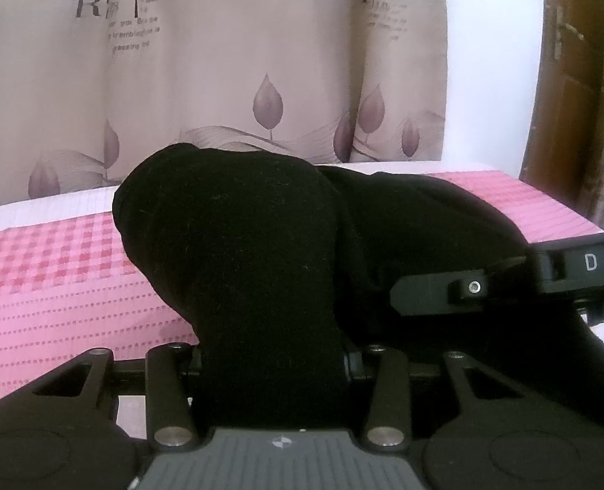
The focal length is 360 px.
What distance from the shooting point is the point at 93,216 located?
16.03 inches

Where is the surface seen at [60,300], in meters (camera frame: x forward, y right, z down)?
(0.266, -0.215, 0.050)

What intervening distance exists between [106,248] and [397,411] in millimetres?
363

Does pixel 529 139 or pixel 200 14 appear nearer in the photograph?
pixel 200 14

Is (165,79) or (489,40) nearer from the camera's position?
(165,79)

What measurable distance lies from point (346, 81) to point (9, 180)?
1.919ft

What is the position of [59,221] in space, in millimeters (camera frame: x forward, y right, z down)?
(388, -314, -31)

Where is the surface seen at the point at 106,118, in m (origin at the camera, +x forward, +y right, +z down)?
(0.435, -0.276, -0.182)

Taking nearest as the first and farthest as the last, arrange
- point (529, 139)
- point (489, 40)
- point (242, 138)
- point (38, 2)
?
point (38, 2)
point (242, 138)
point (489, 40)
point (529, 139)

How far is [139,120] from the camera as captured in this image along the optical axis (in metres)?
0.457

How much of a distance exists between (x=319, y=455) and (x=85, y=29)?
54.4 centimetres

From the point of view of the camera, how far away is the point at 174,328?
0.854ft

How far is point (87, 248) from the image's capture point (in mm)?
343

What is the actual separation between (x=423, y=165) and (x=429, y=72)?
195 millimetres

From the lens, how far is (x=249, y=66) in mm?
500

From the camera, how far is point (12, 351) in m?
0.206

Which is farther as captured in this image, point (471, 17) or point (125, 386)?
point (471, 17)

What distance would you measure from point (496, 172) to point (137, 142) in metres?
0.735

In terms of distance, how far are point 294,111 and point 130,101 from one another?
0.265 meters

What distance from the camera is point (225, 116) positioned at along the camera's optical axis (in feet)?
1.729

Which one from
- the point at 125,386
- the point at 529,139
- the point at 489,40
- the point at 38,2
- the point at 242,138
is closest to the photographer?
the point at 125,386

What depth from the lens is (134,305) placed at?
276 millimetres

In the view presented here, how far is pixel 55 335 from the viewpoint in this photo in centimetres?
23.0
